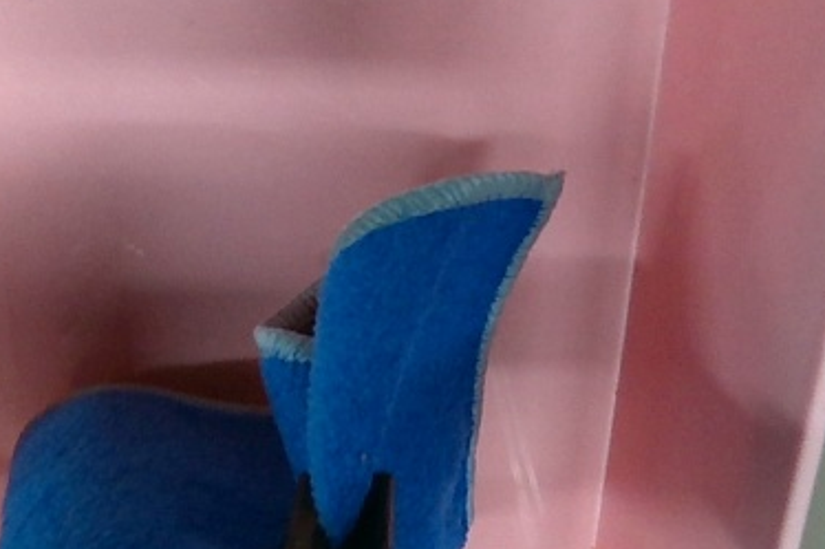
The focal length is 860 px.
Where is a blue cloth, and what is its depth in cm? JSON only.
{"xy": [378, 356], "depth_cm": 14.8}
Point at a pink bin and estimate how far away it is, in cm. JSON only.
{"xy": [82, 12], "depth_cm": 22.8}
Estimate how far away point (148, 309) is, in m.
0.259
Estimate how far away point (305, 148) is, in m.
0.241
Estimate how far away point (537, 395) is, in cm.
26.9
